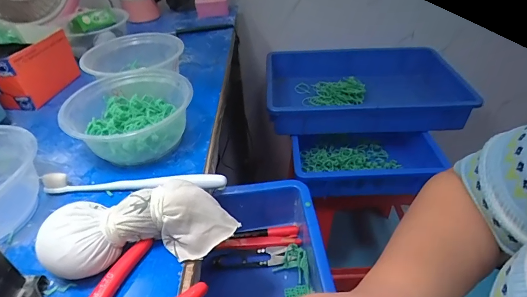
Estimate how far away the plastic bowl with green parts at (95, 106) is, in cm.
38.1
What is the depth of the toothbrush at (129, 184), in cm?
33.5
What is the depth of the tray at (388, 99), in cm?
77.7
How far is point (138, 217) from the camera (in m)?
0.249
